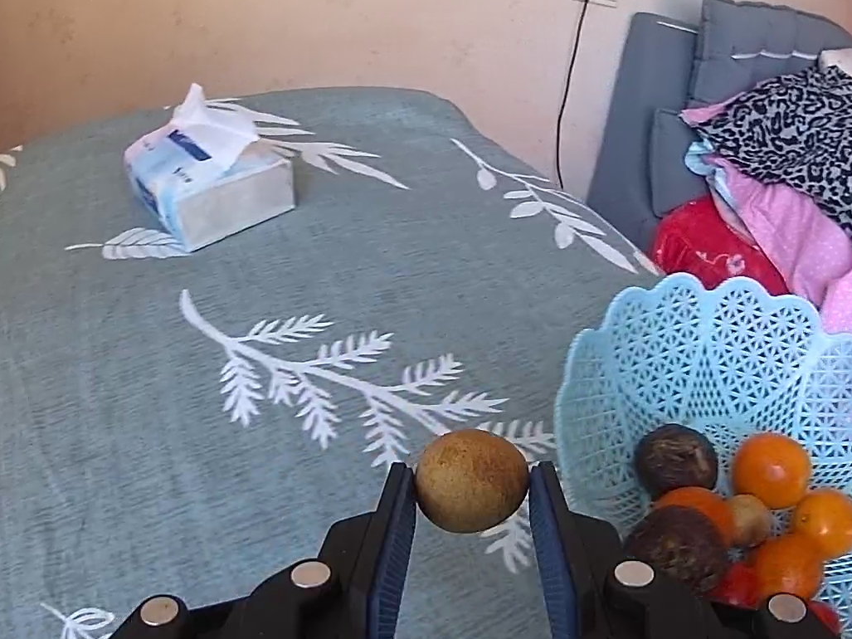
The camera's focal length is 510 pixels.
the brown kiwi measured width:
2.7 centimetres.
the tissue box camera depth:
28.4 centimetres.
farther from lens, the teal leaf-print cloth or the light blue lattice fruit basket:
The light blue lattice fruit basket.
